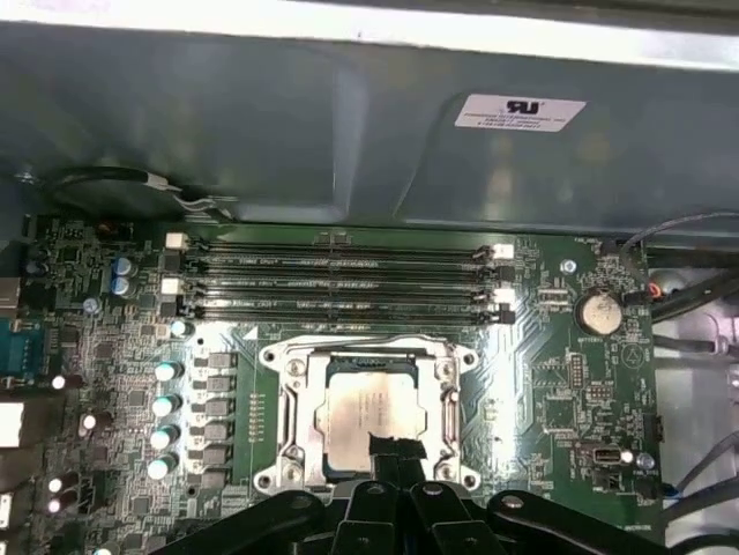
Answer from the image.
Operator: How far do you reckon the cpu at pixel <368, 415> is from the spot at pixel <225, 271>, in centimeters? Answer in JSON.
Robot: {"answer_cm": 9.5}
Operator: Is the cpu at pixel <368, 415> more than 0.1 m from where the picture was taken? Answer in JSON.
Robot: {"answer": true}
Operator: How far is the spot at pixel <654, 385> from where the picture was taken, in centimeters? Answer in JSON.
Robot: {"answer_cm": 22.8}
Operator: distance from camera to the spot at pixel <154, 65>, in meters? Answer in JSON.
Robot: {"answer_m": 0.108}
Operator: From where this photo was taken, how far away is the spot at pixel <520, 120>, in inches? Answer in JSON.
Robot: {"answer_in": 4.9}
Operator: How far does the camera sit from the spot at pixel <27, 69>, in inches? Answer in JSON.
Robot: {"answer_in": 4.3}
